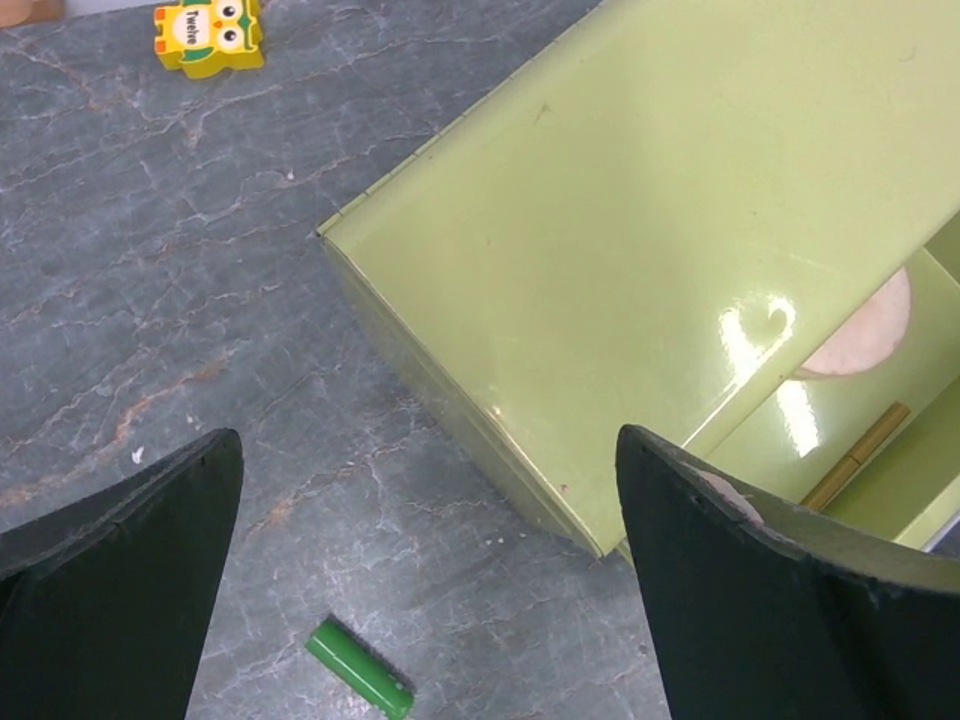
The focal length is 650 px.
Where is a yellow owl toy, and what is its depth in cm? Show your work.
Location: (206, 29)
Opposite edges: (155, 39), (260, 39)
Span in pixels = 260 - 155 = 105 px
Actual span: about 7.0 cm
Distance = focal length * actual span / span in pixels = 650 * 7.0 / 105 = 43.3 cm
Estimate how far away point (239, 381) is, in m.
0.410
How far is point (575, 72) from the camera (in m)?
0.226
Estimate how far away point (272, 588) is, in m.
0.386
